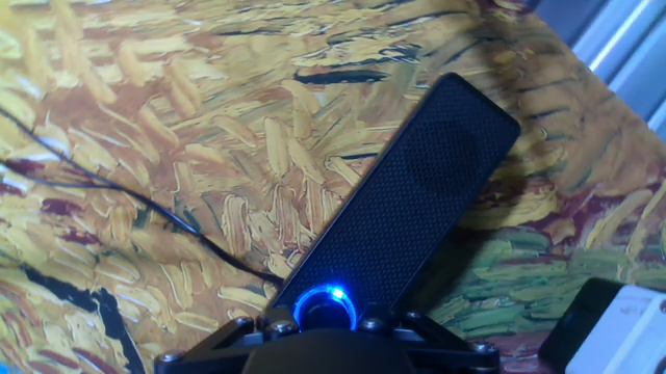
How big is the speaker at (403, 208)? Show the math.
True span ≈ 14.1 cm
Edge pixels: (336, 298), (486, 98)
Apparent span = √((486 - 336)² + (298 - 98)²) = 250 px
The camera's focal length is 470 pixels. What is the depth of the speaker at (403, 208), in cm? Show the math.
Distance from the camera = focal length × true span / apparent span = 470 × 14.1 / 250 = 26.5 cm
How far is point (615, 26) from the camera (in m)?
0.33
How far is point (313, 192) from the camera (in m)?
0.32
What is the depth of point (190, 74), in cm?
31.4
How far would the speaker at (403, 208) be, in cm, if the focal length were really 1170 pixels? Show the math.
Distance from the camera = focal length × true span / apparent span = 1170 × 14.1 / 250 = 66.0 cm
